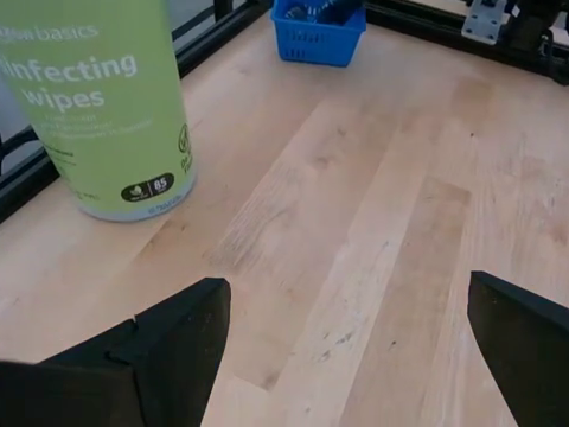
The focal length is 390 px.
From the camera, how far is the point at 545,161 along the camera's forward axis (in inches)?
15.92

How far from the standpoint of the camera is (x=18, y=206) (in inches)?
13.20

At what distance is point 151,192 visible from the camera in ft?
1.022

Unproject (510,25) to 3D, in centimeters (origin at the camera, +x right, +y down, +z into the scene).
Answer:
(32.1, -26.7, 52.1)

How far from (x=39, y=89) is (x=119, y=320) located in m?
0.157

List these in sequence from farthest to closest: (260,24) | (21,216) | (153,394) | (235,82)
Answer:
(260,24)
(235,82)
(21,216)
(153,394)

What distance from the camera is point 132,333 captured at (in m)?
0.070

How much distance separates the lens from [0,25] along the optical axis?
0.657ft

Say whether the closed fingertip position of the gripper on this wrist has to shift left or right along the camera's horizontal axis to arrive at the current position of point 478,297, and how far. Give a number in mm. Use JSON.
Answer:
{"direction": "right", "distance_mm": 33}

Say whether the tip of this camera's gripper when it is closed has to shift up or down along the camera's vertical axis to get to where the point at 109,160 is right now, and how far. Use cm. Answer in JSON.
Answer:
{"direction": "up", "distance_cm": 5.7}

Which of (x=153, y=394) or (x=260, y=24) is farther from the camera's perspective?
(x=260, y=24)

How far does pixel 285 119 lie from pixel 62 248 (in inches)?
9.78

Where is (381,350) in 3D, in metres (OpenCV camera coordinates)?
(0.070, 0.099, 0.270)

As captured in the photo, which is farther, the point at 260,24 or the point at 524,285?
the point at 260,24

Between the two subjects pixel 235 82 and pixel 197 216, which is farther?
pixel 235 82

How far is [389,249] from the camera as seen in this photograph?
324 mm

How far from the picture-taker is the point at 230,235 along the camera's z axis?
329 millimetres

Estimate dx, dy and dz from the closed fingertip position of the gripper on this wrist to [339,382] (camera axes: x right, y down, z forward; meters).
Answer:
(0.019, 0.094, 0.148)

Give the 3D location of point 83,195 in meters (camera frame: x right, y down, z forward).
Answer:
(-0.154, -0.014, 0.306)

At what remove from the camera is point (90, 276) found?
0.985ft

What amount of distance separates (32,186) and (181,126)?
0.489 ft

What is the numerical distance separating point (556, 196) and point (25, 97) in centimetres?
45.6

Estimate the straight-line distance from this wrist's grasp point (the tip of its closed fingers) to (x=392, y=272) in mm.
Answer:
217

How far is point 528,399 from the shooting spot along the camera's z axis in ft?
0.252

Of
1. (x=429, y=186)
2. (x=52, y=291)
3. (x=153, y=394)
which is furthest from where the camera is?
(x=429, y=186)

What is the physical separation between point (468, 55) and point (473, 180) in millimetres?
266

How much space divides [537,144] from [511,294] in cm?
42.9
